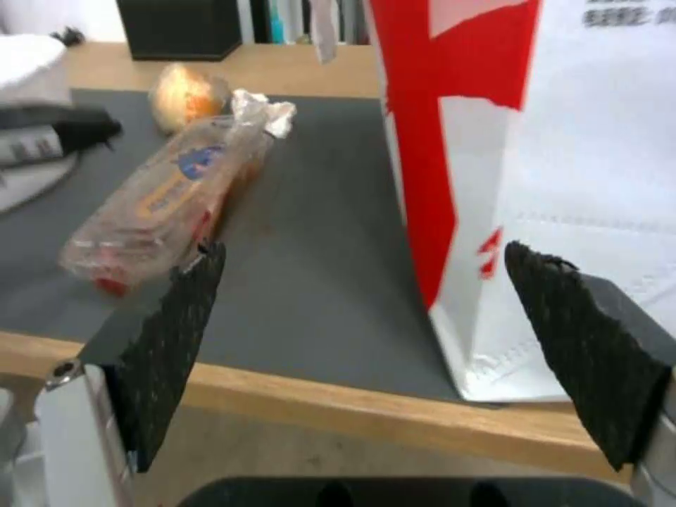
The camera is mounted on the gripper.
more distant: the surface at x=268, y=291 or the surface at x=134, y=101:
the surface at x=134, y=101
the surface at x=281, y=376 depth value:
9.0 in
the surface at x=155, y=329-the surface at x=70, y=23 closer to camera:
the surface at x=155, y=329
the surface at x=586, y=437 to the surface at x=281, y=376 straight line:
7.3 in
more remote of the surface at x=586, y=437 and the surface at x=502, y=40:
the surface at x=586, y=437
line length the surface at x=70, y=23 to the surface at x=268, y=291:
37.4 in
